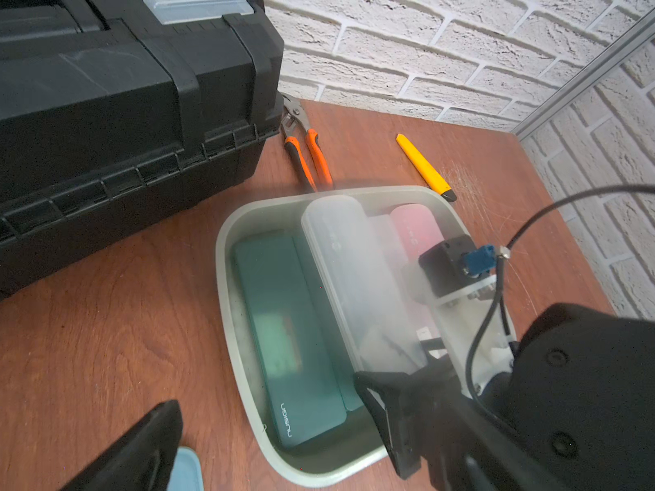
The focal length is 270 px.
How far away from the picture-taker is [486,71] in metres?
0.585

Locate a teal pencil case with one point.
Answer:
(284, 331)

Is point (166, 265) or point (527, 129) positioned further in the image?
point (527, 129)

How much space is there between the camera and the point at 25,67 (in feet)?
0.469

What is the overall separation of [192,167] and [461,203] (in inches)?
19.08

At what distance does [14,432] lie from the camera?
199mm

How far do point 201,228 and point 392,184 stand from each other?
1.065 ft

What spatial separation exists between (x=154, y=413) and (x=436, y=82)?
0.665 m

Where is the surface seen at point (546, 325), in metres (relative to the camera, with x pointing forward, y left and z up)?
(0.116, -0.088, -0.031)

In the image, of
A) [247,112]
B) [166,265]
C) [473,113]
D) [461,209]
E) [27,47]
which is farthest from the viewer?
[473,113]

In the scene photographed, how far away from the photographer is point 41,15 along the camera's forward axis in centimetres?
15.6

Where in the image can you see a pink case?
(412, 225)

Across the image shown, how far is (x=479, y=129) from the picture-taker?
0.690 meters

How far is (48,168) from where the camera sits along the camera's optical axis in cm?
16.8

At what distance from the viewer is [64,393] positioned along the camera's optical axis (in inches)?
8.67

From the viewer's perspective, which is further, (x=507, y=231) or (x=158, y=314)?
(x=507, y=231)

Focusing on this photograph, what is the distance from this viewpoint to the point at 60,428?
211mm

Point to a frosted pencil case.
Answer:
(348, 263)

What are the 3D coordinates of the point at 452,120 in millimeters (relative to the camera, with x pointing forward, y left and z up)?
(686, -298, 281)

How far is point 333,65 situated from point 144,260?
418 mm

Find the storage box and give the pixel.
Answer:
(220, 263)
